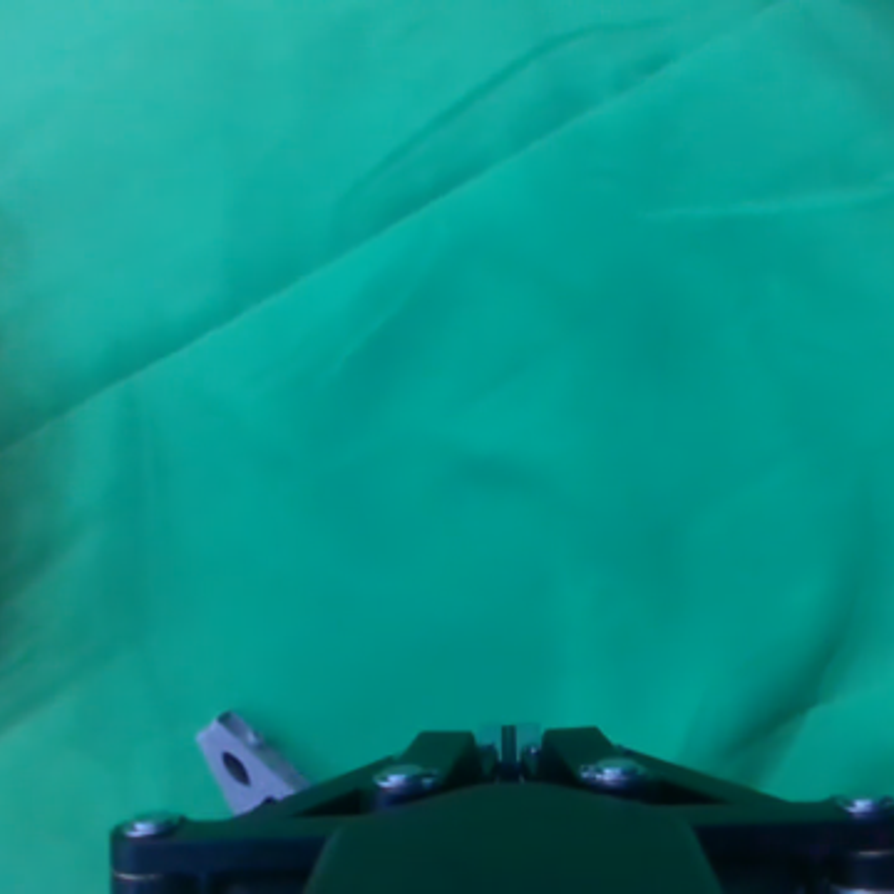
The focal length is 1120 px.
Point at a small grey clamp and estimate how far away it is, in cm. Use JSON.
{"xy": [254, 773], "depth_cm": 32.7}
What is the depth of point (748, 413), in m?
0.32
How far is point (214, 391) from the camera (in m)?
0.34
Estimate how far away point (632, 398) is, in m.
0.32
